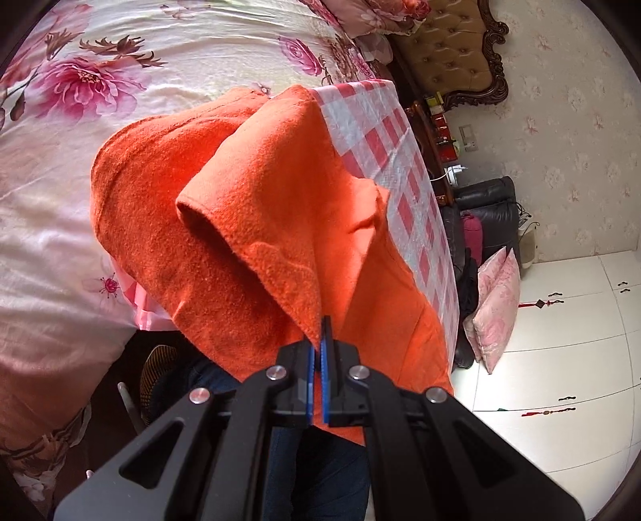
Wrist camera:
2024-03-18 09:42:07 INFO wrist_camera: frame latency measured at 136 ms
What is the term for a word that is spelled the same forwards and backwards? A palindrome
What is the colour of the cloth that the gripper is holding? Bright orange
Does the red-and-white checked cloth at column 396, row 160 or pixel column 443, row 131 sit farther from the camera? Pixel column 443, row 131.
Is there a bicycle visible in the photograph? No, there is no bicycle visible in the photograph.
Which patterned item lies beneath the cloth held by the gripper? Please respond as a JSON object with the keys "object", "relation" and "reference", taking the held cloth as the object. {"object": "held cloth", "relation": "on", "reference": "checked cloth"}
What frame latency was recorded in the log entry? The recorded frame latency was 136 ms.
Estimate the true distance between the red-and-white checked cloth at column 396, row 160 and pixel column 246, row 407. 41.7 cm.
